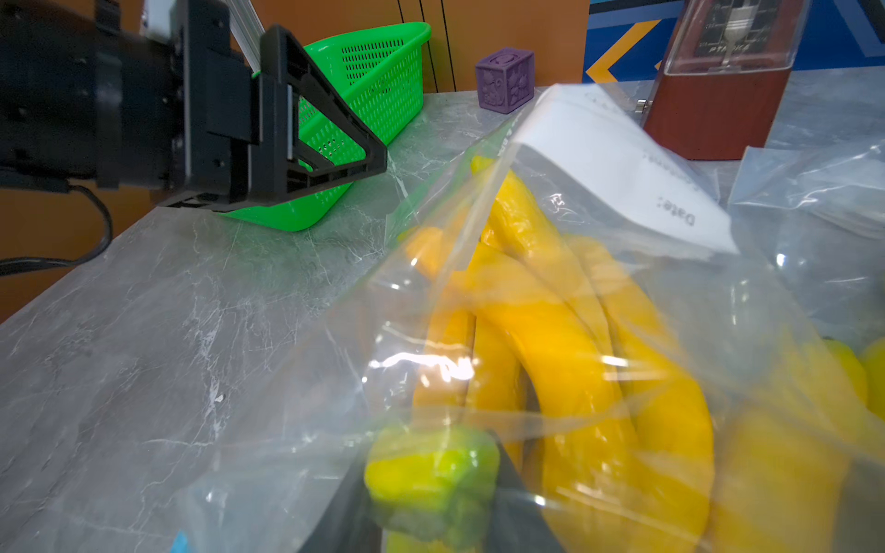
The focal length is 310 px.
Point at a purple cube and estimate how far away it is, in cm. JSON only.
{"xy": [505, 72], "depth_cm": 39.5}
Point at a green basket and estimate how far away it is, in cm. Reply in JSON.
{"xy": [376, 87], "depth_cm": 37.6}
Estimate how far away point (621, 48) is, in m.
0.421
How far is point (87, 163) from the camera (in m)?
0.119
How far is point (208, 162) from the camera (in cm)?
11.8
